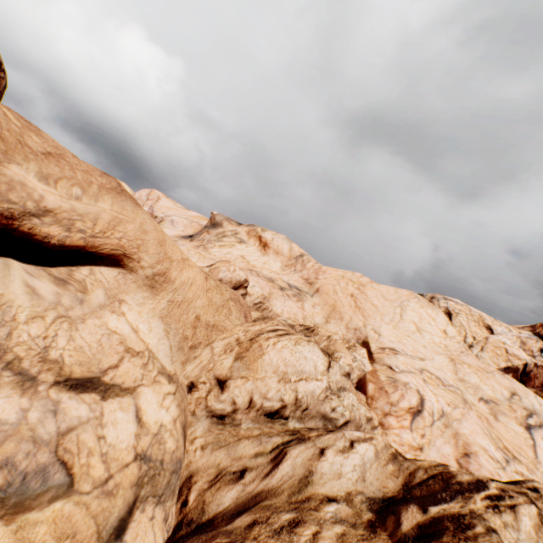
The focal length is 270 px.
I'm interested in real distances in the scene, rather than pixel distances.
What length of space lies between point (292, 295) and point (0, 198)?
68.4 ft

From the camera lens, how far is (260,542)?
188 inches

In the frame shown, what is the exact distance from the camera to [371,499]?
5789 mm

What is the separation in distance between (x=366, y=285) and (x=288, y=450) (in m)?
21.0

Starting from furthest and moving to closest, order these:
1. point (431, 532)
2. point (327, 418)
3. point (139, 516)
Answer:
point (327, 418), point (139, 516), point (431, 532)

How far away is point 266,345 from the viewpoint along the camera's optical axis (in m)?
9.99

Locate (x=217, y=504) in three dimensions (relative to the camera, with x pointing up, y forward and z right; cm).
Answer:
(-575, 670, -133)

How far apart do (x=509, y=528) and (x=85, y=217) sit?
1120cm

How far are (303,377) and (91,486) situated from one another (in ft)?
20.3

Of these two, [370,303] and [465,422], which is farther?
[370,303]

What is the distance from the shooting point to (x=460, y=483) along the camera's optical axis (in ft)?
18.1

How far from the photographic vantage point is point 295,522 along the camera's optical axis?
5.17 metres

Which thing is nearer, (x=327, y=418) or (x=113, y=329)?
(x=113, y=329)

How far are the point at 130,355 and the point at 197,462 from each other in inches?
146

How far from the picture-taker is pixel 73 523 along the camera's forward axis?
518cm

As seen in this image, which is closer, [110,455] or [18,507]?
[18,507]

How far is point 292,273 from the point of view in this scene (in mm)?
30781

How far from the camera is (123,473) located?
5.99 metres

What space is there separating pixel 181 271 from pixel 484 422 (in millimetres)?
16921

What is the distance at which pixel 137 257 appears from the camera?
9.16 m

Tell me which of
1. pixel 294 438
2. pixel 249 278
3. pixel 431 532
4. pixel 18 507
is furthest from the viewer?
pixel 249 278

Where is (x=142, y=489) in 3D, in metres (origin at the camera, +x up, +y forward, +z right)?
(-4.96, 6.19, -2.93)

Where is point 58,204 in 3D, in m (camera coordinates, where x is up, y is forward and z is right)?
(1.79, 7.29, -5.73)
